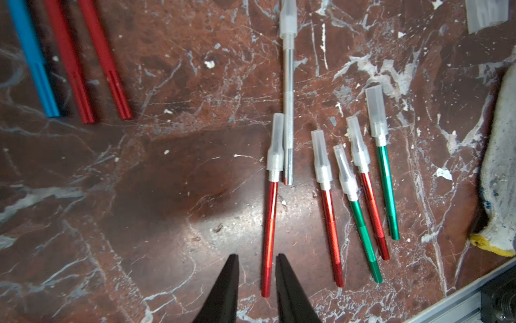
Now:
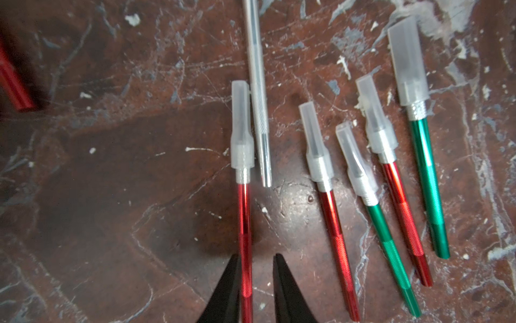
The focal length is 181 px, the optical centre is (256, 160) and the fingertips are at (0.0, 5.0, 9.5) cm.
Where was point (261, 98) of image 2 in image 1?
[290, 125]
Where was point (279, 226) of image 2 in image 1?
[293, 215]
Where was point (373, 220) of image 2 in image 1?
[353, 212]
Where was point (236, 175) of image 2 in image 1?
[269, 175]
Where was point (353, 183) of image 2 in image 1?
[342, 185]
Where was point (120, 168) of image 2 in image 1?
[185, 166]
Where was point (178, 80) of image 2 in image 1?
[235, 107]
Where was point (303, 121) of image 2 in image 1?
[313, 142]
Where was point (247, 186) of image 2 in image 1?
[276, 184]
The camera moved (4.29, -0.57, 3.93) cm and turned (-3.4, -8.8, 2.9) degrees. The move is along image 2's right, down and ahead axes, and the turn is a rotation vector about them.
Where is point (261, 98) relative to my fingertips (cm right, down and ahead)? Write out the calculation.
In image 1: (290, 125)
Lens distortion: small
With the camera's turn undone = (290, 125) rotated by (3.4, 8.8, -2.9) degrees = (318, 109)
Shift in x = 318 - 261 = 57 px
Pixels from centre = 318 - 256 = 62 px
Depth = (focal length * move right - pixels from centre * move ahead) / shift = (181 * 4.29 - 62 * 3.93) / 57 = (776.49 - 243.66) / 57 = 532.83 / 57 = 9.3 cm
Right of the camera: about 0.3 cm
Down from the camera: about -3.0 cm
Offset = (right, down, depth) - fingertips = (0.3, -3.0, 9.3) - (0.0, 5.0, 9.5) = (0.3, -8.0, -0.2) cm
Between the fingers? no
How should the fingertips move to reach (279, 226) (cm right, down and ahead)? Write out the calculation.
In image 1: (293, 215)
Lens distortion: small
With the camera's turn undone = (293, 215) rotated by (3.4, 8.8, -2.9) degrees = (325, 203)
Shift in x = 325 - 279 = 46 px
Pixels from centre = 325 - 256 = 69 px
Depth = (focal length * move right - pixels from centre * move ahead) / shift = (181 * 4.29 - 69 * 3.93) / 46 = (776.49 - 271.17) / 46 = 505.32 / 46 = 11.0 cm
Right of the camera: about 1.4 cm
Down from the camera: about 3.7 cm
Offset = (right, down, depth) - fingertips = (1.4, 3.7, 11.0) - (0.0, 5.0, 9.5) = (1.4, -1.3, 1.5) cm
Between the fingers? no
